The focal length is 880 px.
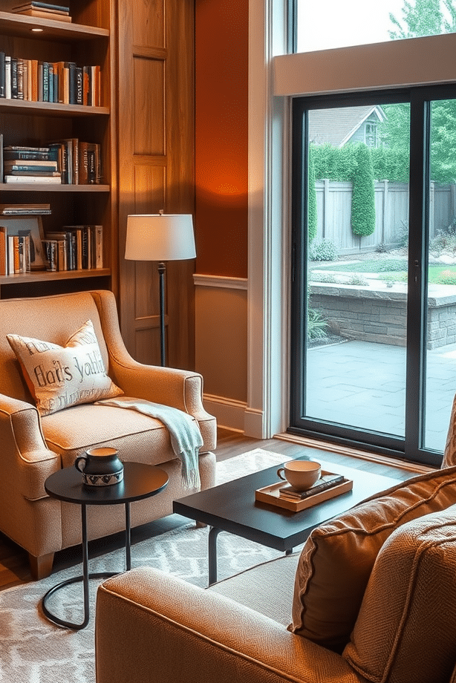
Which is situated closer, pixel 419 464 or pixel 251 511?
pixel 251 511

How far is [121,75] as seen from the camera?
470 centimetres

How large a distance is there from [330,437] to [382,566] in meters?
3.48

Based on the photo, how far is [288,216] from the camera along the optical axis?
4.95 m

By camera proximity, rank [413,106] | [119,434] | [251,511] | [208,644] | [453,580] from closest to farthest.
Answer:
[453,580]
[208,644]
[251,511]
[119,434]
[413,106]

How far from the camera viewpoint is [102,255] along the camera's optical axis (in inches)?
191

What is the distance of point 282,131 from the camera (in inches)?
191

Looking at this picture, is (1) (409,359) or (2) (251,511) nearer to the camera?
(2) (251,511)

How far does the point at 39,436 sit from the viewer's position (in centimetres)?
339

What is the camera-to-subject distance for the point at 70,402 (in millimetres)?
3853

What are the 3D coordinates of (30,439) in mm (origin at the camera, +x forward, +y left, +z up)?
(3344, 742, -366)

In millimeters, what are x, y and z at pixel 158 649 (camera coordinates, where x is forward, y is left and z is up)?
(1800, 138, -611)

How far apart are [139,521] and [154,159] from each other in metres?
2.19

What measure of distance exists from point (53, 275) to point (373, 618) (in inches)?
133

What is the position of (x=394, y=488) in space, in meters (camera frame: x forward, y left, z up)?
(1.82, -0.34, -0.30)

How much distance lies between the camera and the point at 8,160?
171 inches

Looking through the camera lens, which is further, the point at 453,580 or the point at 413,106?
the point at 413,106

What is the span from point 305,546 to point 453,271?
2.91 metres

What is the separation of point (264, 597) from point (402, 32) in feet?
10.2

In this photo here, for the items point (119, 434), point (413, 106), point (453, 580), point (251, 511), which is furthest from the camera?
point (413, 106)

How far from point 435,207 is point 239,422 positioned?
5.65 feet

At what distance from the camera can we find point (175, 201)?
5118mm

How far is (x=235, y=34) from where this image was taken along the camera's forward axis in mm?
4889
